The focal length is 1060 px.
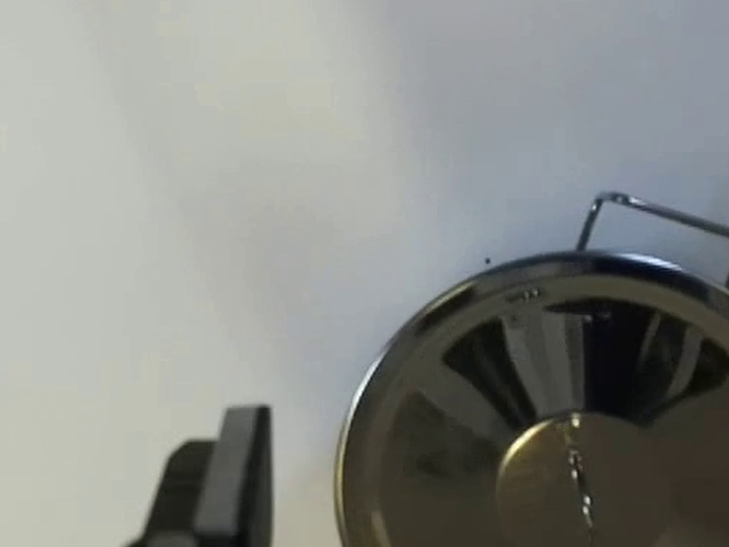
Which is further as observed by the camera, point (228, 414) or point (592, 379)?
point (592, 379)

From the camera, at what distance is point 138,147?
24.6cm

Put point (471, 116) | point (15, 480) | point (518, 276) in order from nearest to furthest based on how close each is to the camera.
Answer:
point (518, 276), point (471, 116), point (15, 480)

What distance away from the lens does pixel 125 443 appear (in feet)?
0.86

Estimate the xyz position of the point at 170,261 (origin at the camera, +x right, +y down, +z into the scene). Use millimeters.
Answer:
(-46, -3, 251)

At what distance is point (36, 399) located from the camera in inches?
10.32

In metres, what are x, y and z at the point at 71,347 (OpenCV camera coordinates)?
(-0.071, 0.018, 0.259)

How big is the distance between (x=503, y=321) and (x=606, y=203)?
0.05 meters

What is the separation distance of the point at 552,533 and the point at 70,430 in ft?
0.40

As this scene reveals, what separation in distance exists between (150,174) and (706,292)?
0.413 ft

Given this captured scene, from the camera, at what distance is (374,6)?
0.23 m

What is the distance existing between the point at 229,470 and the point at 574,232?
0.13 metres

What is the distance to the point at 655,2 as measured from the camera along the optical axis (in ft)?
0.75

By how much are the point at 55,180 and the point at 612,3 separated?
0.13 metres

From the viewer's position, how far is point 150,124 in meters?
0.24

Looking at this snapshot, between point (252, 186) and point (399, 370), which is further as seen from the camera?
point (252, 186)

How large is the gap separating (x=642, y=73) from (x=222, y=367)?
11.7 centimetres

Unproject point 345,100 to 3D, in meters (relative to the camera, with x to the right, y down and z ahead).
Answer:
(-0.004, -0.038, 0.239)

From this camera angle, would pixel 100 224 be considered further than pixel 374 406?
Yes

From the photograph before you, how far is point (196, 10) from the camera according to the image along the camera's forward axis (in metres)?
0.24

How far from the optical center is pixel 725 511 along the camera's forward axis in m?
0.21

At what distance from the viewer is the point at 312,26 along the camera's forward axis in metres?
0.24

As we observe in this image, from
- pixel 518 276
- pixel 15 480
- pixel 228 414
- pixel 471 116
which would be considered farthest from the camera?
pixel 15 480
